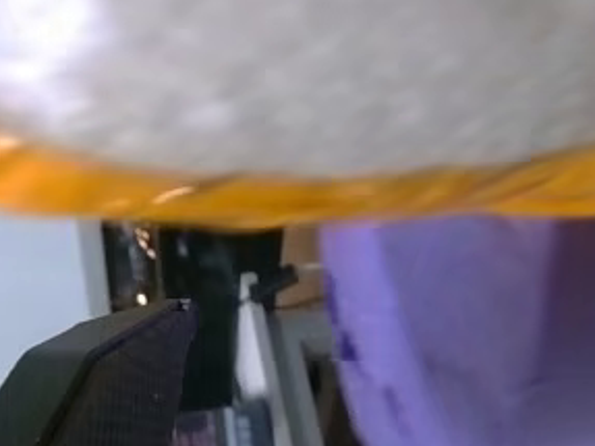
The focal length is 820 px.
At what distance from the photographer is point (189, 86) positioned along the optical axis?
63 mm

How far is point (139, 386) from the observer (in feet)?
0.282

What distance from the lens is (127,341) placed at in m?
0.083

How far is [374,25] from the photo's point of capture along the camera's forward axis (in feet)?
0.193

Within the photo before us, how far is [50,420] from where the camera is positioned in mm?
69

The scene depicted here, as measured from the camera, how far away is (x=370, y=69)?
0.060m

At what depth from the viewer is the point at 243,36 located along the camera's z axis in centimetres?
6.0

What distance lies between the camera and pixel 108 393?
0.257 feet

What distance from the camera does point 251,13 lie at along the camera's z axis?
2.34 inches
